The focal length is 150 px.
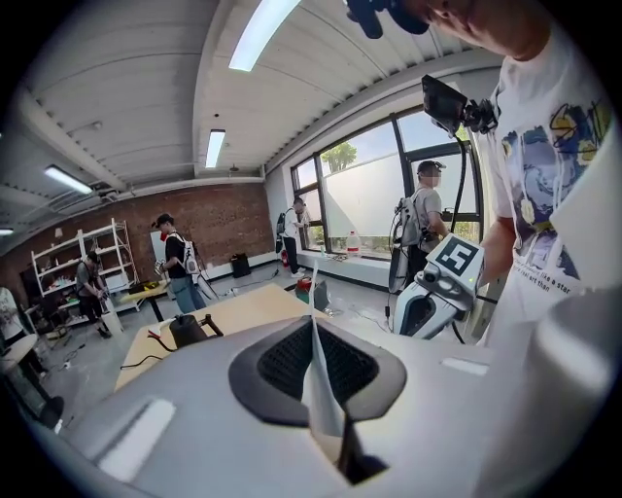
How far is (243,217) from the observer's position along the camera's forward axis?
3.91 metres

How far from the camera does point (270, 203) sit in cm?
422.2

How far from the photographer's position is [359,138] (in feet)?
6.87

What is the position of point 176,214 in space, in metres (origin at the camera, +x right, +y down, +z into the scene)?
(-3.244, -0.818, 2.757)

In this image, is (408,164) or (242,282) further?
(242,282)

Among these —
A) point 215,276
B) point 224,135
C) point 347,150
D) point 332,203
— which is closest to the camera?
point 224,135

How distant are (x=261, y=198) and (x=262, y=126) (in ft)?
7.71

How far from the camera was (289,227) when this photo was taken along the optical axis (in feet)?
9.73

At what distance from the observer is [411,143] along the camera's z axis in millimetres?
1536

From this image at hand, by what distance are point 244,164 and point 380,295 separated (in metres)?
4.25

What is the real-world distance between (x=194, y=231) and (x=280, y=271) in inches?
95.60

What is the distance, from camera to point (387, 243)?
2.24 m

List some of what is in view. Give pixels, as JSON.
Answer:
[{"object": "tissue", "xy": [318, 384]}]

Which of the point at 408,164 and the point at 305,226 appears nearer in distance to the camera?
the point at 408,164

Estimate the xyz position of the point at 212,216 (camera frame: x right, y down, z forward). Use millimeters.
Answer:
(-2569, -834, 3363)

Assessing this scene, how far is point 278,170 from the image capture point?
11.481 feet

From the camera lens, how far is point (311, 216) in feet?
11.58

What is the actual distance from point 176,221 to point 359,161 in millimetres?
4187
